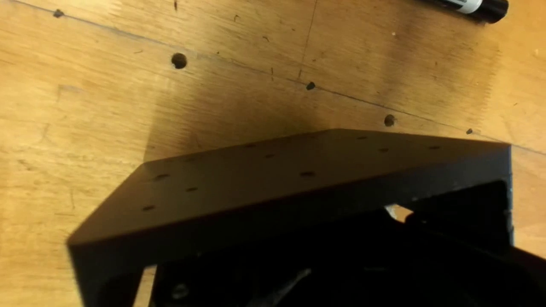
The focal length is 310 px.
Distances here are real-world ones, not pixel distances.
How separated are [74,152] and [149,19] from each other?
9.2 centimetres

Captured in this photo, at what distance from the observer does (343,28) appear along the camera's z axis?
22.3cm

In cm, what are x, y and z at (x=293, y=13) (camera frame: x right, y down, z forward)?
(1.3, -9.6, 21.2)

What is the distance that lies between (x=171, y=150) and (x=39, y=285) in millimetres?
115

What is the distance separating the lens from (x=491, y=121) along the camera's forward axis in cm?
26.7

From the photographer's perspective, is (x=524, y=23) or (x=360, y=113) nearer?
(x=360, y=113)

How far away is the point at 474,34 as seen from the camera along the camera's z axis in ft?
0.824

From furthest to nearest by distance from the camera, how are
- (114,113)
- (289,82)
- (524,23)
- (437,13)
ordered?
(524,23) > (437,13) > (289,82) > (114,113)

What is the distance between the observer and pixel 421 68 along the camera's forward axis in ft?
0.796

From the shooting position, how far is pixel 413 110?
0.246m

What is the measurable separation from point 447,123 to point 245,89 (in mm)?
167

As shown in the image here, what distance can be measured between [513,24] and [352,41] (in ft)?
0.487

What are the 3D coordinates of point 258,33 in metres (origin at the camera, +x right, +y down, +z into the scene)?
(-0.010, -0.081, 0.208)

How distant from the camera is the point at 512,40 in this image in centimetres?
26.1

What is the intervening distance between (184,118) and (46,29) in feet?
0.294

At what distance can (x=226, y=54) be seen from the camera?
205 mm

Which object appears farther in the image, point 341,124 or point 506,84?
point 506,84

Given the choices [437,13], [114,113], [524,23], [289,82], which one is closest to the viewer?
[114,113]

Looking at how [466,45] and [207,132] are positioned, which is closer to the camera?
[207,132]

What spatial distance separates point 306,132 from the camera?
22.6 cm

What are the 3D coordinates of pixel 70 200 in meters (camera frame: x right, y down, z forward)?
(-0.125, 0.028, 0.192)

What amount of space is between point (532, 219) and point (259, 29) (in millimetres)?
303

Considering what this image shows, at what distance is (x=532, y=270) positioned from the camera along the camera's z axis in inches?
3.63
